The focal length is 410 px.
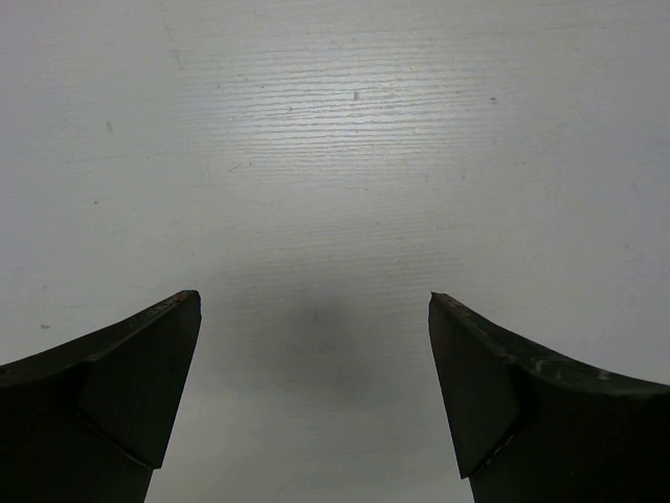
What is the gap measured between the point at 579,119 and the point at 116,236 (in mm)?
322

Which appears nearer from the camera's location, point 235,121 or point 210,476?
point 235,121

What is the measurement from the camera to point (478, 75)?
0.264 meters

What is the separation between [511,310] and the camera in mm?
289

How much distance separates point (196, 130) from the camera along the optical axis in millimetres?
273

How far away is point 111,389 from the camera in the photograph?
0.092 m

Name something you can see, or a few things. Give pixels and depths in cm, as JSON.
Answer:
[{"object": "table", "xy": [335, 126], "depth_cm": 27.1}]

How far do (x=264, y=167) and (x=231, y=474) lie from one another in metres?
0.233

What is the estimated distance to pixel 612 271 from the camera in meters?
0.283

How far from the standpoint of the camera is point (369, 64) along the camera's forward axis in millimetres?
264

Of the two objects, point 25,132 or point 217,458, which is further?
point 217,458

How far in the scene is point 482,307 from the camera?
0.289 meters

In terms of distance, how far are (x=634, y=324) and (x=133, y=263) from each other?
1.176ft

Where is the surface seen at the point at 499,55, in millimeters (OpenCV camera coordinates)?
(111, -128, 261)

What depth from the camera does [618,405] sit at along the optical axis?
5.2 centimetres

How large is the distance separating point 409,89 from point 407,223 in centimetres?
8.7

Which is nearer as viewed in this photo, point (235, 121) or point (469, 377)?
point (469, 377)

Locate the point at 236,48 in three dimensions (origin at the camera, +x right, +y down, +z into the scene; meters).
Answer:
(-0.059, -0.134, 0.264)
